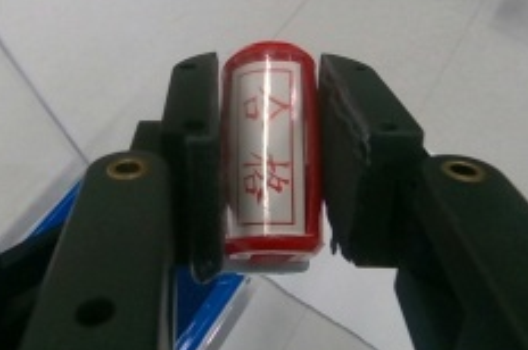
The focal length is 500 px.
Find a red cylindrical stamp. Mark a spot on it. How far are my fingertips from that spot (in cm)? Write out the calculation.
Where the fingertips would meet: at (256, 122), depth ≈ 10.8 cm
Red cylindrical stamp: at (269, 103), depth ≈ 10.6 cm
Forward = object depth - fingertip depth = 10.6 - 10.8 = -0.2 cm
Right of the fingertips ≈ 0.3 cm
Down from the fingertips ≈ -0.4 cm
Straight-line distance = sqrt(forward^2 + right^2 + down^2) = sqrt((-0.2)^2 + 0.3^2 + (-0.4)^2) = 0.5 cm
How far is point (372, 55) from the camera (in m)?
0.29
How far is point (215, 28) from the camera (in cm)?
28.8
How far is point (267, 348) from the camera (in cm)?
20.0
